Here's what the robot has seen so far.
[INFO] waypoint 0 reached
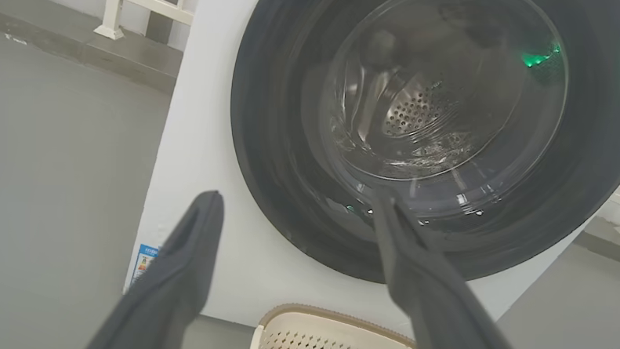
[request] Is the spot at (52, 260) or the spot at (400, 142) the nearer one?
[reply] Closer: the spot at (400, 142)
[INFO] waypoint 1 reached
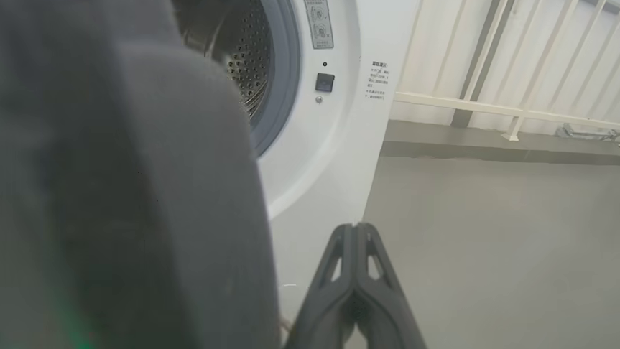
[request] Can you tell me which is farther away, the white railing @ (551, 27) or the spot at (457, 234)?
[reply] The white railing @ (551, 27) is further.
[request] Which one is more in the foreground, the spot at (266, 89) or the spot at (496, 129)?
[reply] The spot at (266, 89), I think.
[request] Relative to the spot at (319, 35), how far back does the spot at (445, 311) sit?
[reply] 12.8 in farther.
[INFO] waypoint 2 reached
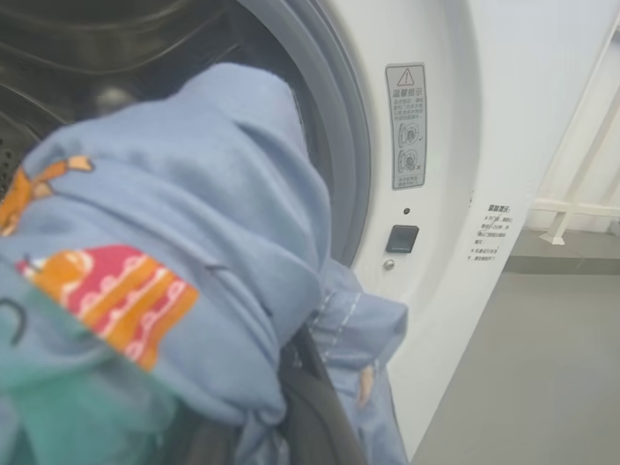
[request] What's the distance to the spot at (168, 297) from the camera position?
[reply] It's 2.5 in away.
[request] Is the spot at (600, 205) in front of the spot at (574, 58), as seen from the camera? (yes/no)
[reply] no
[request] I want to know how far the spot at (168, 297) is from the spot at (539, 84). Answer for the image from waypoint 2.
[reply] Estimated: 12.0 in.
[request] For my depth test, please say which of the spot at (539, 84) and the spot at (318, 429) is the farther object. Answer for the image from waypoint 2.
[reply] That would be the spot at (539, 84).
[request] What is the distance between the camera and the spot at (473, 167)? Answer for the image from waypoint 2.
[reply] Depth: 12.1 in.
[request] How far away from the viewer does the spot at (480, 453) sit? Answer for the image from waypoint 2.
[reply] I'd estimate 30.3 in.
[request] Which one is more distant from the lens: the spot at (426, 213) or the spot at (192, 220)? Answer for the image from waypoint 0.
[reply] The spot at (426, 213) is further.
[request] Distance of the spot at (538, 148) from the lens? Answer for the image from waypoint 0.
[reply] Roughly 19.3 in from the viewpoint.
